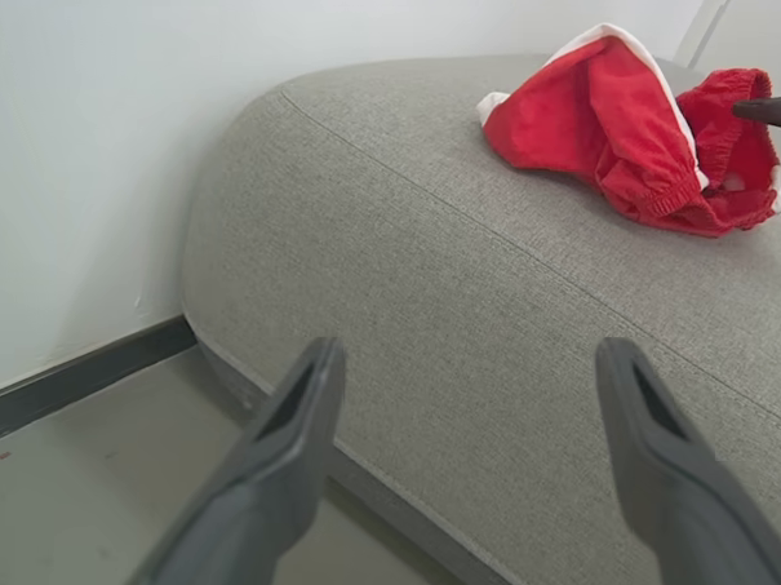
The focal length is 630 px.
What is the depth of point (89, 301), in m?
0.521
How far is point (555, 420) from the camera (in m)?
0.401
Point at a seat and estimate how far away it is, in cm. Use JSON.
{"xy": [479, 269], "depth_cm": 40.4}
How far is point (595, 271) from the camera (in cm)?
40.1
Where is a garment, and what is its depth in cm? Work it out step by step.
Position in the image: (622, 133)
Edges: (614, 209), (658, 67)
Size in pixels = √((658 - 614)² + (209 - 67)²) = 149 px
Real size ≈ 9.3 cm
Distance from the camera = focal length · real size / size in pixels = 630 · 9.3 / 149 = 39.3 cm
